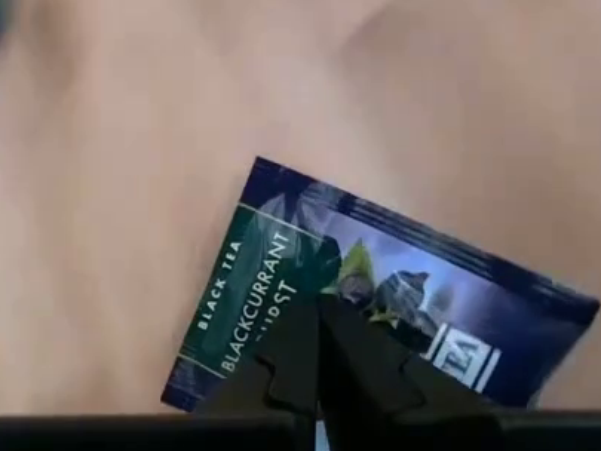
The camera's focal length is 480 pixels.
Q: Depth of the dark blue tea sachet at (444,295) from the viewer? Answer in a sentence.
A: The range from the camera to the dark blue tea sachet at (444,295) is 0.10 metres.
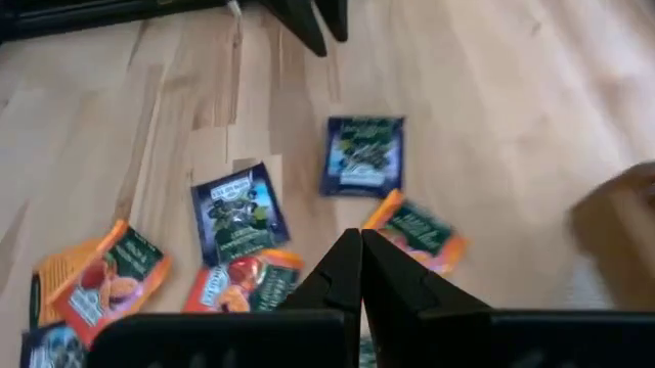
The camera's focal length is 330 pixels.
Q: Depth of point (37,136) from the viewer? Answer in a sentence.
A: The range from the camera to point (37,136) is 0.33 metres.
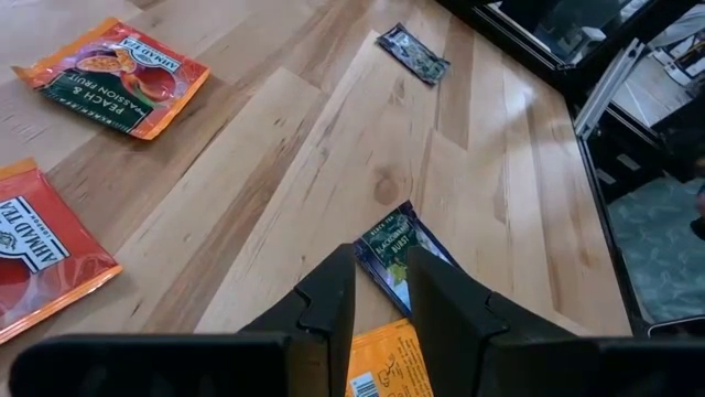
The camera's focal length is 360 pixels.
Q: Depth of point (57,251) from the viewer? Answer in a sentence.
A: The range from the camera to point (57,251) is 0.14 metres.
